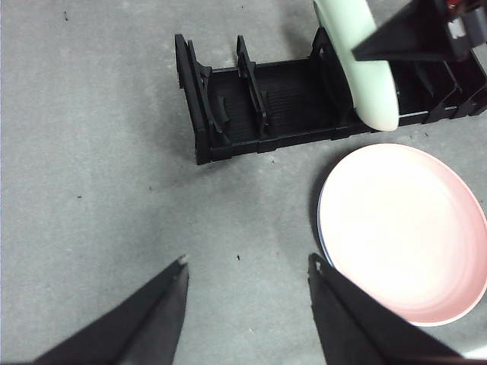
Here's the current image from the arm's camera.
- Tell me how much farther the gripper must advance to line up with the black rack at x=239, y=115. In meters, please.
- The black rack at x=239, y=115 is 0.326 m ahead.
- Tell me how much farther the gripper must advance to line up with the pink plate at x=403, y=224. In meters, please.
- The pink plate at x=403, y=224 is 0.258 m ahead.
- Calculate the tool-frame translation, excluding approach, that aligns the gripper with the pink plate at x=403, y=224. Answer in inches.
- The gripper should go 7.1 in right and 4.6 in down.
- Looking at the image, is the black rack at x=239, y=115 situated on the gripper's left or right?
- Left, I think.
